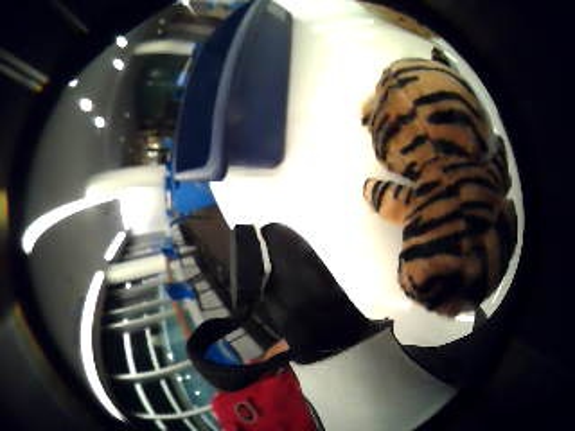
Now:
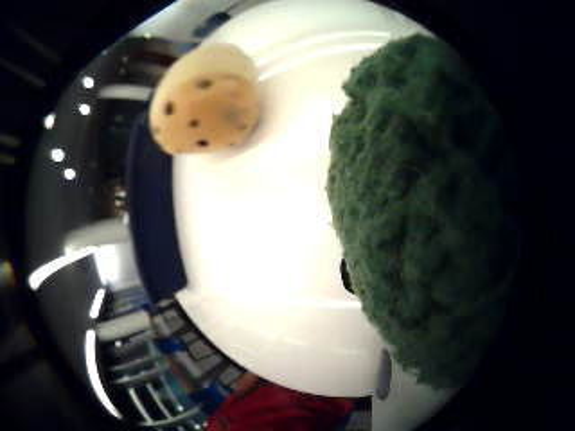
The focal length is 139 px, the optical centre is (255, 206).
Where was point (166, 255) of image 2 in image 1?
[274, 105]
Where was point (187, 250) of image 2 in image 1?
[308, 111]
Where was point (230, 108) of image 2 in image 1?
out of view
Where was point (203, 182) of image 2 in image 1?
[363, 32]
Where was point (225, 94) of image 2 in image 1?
out of view
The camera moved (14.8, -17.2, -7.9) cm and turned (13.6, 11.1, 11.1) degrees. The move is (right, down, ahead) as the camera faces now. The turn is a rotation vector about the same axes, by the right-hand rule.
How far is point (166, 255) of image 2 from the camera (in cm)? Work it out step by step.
In image 1: (274, 105)
Lens distortion: too large to triangulate
Estimated depth ≈ 23.2 cm
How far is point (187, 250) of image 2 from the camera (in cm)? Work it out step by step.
In image 1: (308, 111)
Lens distortion: too large to triangulate
Estimated depth ≈ 25.2 cm
